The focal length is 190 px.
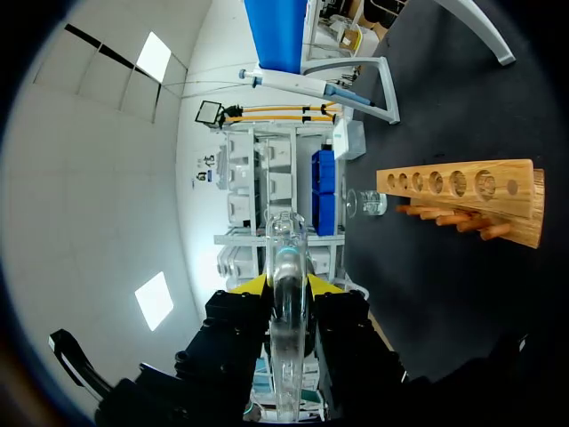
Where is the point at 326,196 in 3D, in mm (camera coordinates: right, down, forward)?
(369, -109, 1777)

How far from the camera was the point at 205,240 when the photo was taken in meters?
2.484

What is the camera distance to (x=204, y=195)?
2.400 meters

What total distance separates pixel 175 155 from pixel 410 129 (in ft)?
9.346

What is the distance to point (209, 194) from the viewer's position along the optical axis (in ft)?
7.862

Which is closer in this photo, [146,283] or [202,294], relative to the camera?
[146,283]

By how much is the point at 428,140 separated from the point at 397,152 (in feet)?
0.336

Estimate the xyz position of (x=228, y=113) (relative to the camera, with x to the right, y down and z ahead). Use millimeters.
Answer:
(-624, -974, 1701)

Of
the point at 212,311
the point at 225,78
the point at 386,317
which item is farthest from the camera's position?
the point at 225,78

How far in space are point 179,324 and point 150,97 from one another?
10.399 feet

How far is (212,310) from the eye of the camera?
99 mm

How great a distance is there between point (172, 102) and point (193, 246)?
7.136 ft

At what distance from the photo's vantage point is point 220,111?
157.6cm

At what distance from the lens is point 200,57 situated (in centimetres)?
211.6

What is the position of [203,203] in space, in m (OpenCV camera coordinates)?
(-1.180, -0.059, 2.415)

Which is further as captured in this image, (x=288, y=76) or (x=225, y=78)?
(x=225, y=78)

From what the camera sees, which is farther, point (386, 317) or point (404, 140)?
point (386, 317)

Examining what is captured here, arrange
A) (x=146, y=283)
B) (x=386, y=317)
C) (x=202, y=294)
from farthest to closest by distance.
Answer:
(x=202, y=294) > (x=146, y=283) > (x=386, y=317)

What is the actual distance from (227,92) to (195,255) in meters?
2.447

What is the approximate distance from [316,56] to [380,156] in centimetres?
266.8

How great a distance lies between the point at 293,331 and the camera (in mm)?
126

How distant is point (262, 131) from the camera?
2.038m

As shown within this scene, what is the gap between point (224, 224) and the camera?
2.445 metres
